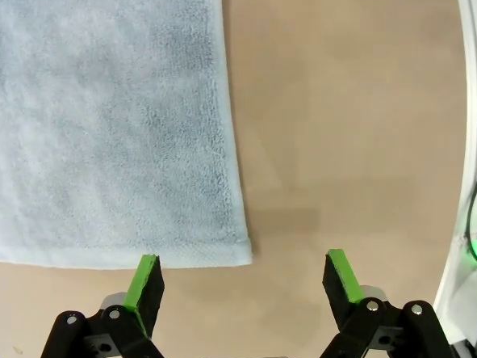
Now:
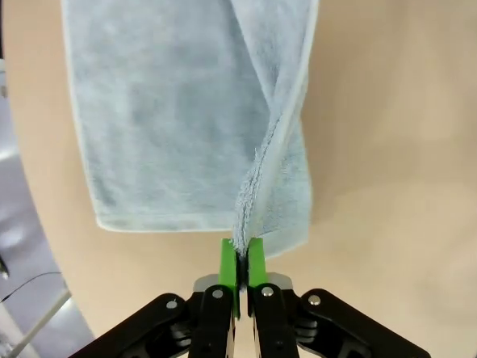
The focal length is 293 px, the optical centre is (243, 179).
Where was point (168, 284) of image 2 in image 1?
[24, 318]
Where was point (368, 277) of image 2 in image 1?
[197, 335]
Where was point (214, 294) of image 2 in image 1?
on the gripper
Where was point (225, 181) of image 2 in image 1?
[28, 226]
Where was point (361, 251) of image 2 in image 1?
[177, 309]
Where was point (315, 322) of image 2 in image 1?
on the gripper
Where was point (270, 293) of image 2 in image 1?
on the gripper
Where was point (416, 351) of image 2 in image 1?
on the gripper
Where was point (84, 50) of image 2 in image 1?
out of view
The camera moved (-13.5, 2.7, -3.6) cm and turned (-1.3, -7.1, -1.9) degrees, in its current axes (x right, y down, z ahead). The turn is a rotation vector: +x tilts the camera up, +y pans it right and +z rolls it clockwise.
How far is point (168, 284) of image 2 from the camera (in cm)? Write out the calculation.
In image 1: (24, 318)
Lens distortion: too large to triangulate
Depth ~ 30.2 cm
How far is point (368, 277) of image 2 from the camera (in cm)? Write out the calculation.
In image 1: (197, 335)
Lens distortion: too large to triangulate
Depth ~ 25.6 cm
